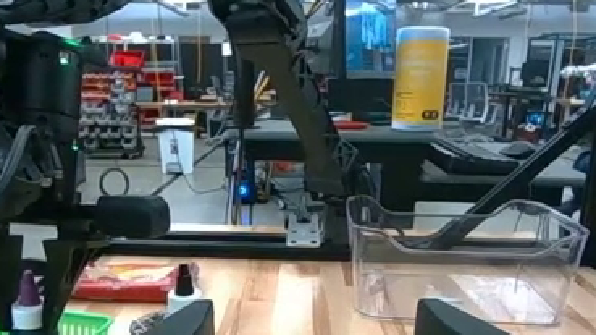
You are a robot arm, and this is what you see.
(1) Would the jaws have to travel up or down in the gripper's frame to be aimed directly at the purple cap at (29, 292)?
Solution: Down.
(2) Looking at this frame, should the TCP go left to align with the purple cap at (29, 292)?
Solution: Yes.
